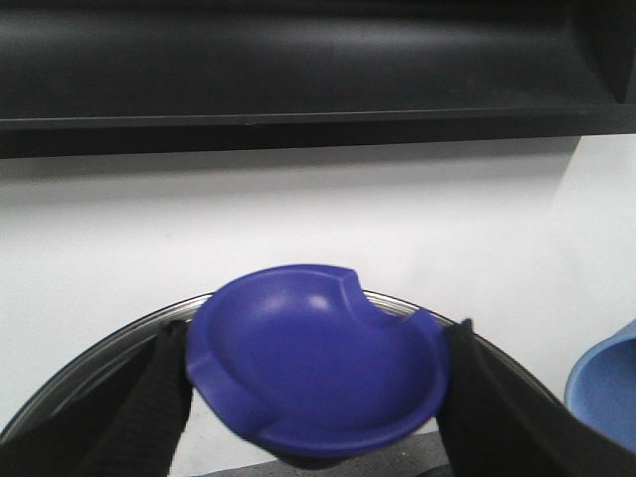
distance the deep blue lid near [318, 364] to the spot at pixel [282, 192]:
28.5 cm.
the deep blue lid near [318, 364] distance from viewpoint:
11.4 cm.
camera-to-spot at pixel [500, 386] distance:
8.3 cm.
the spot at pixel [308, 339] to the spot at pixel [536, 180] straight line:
38.8 cm.
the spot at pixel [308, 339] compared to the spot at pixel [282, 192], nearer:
The spot at pixel [308, 339].
